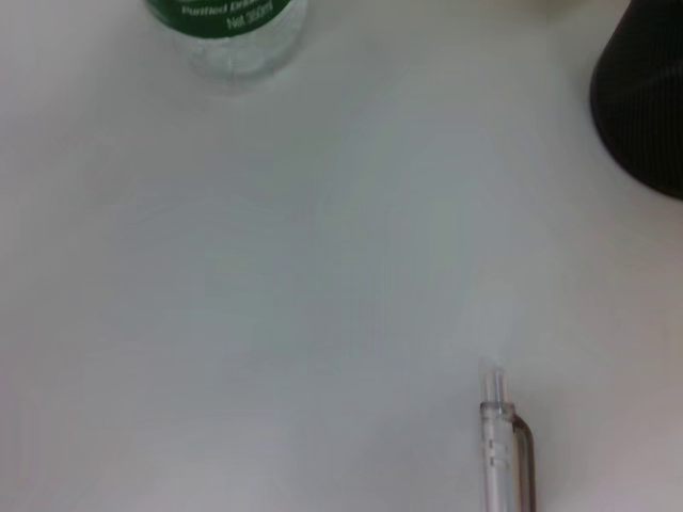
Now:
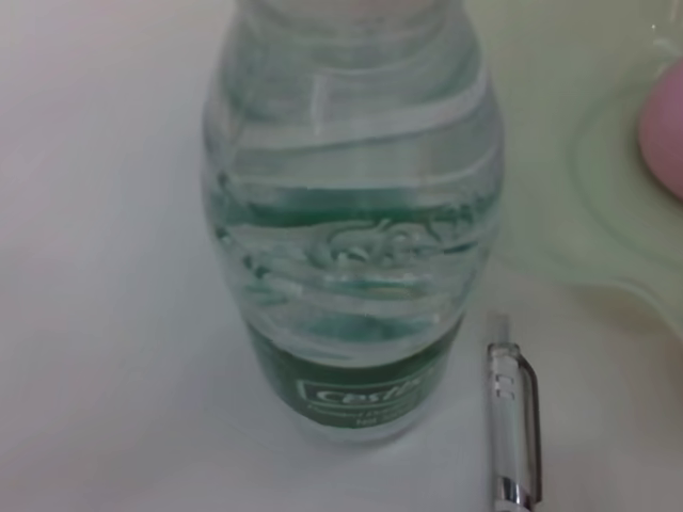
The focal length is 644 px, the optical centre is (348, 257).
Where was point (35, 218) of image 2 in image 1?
out of view
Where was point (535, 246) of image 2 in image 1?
out of view
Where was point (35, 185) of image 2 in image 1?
out of view
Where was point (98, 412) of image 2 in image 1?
[37, 83]
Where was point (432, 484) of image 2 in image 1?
[320, 87]
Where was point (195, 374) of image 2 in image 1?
[111, 42]
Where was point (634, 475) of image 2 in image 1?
[480, 50]
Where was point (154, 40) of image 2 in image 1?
out of view
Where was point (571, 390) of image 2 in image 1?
[428, 0]
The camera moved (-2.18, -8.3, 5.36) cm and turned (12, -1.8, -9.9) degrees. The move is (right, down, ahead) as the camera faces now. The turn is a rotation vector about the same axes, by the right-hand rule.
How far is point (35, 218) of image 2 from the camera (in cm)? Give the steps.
Same point in image 1: out of view, so can't triangulate
Depth: about 24.9 cm
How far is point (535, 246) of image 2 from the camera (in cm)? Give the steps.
Same point in image 1: out of view, so can't triangulate
Depth: about 24.1 cm
